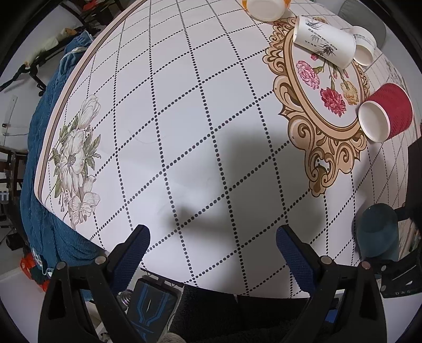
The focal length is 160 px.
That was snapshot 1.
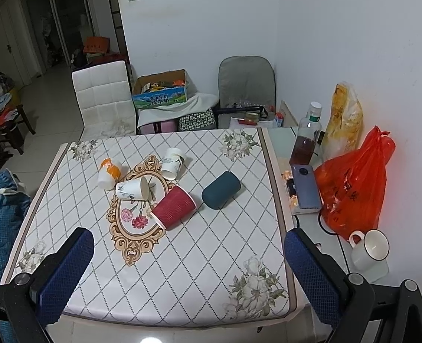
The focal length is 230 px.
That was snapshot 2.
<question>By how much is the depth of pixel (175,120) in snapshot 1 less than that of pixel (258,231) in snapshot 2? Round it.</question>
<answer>15 inches</answer>
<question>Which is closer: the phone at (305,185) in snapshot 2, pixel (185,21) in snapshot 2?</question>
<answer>The phone at (305,185) in snapshot 2</answer>
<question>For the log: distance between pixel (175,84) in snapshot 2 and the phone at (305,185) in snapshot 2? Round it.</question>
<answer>Approximately 43 inches</answer>
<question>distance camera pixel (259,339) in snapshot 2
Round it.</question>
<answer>Approximately 36 inches</answer>
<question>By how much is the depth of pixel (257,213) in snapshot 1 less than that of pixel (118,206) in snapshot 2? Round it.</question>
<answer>17 inches</answer>
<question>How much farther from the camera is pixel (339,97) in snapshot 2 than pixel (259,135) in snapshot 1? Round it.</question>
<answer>15 inches</answer>
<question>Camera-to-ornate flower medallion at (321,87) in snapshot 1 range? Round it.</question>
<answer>Approximately 9 inches</answer>
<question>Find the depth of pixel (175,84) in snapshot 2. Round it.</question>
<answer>Approximately 54 inches</answer>
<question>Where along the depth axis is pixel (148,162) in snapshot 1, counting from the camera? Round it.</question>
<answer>Approximately 9 inches</answer>
